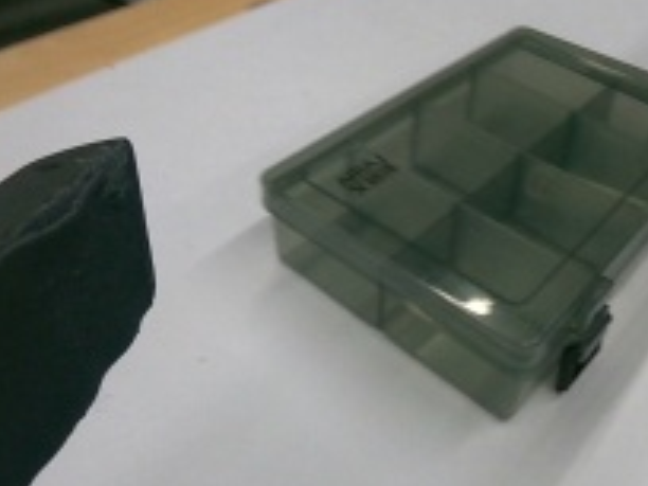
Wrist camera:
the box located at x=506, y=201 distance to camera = 31 cm.
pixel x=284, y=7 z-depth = 50 cm.
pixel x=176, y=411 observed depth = 27 cm.
